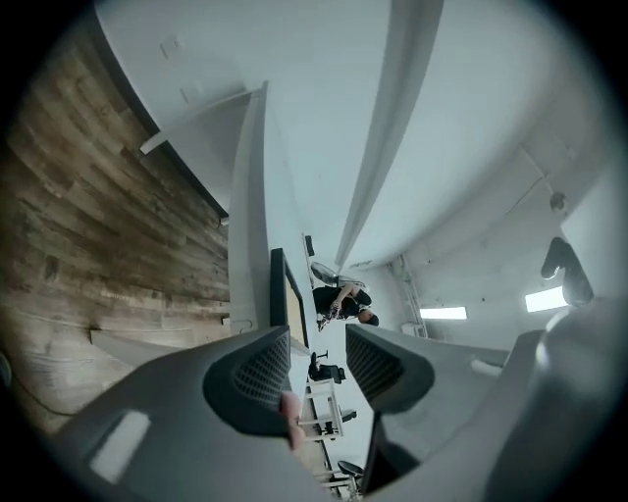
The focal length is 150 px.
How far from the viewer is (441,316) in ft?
6.296

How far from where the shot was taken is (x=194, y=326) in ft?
2.211

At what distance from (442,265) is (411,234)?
3.116ft

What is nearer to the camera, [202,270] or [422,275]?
[202,270]

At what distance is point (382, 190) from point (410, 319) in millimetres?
3751

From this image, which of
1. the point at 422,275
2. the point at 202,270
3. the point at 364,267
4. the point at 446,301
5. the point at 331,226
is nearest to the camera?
the point at 202,270

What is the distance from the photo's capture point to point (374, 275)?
3928 mm

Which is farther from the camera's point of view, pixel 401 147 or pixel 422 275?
pixel 422 275

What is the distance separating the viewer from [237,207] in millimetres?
192

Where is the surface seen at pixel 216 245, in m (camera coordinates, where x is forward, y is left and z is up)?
(1.089, 0.816, 0.053)

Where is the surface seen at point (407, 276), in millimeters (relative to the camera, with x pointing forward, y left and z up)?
(3121, -2173, -565)

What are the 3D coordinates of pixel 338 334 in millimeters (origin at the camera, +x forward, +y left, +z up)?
(3432, -579, -2102)

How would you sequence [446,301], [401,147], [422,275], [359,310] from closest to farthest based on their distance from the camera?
[401,147] < [359,310] < [446,301] < [422,275]

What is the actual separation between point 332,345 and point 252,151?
406.6 centimetres

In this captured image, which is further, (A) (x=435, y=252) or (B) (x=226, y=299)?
(A) (x=435, y=252)

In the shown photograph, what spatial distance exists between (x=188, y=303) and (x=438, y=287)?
3.706 metres

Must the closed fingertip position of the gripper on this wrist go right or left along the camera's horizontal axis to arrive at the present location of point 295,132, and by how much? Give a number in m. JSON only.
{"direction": "left", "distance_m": 0.121}

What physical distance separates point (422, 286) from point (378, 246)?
1.715 m

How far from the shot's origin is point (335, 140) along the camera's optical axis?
2.665ft

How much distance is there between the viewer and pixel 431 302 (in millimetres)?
2676

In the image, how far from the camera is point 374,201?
1.268 m

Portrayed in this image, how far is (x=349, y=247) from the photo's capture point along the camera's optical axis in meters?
2.360

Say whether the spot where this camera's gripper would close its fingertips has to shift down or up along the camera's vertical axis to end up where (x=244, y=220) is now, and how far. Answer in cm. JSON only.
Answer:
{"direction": "up", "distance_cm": 9.7}

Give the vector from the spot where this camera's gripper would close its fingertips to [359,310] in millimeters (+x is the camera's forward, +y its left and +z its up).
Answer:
(1437, -487, -598)

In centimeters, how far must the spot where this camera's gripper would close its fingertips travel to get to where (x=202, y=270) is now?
109.0

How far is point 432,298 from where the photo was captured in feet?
8.646

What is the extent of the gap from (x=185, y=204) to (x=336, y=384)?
4.524 meters
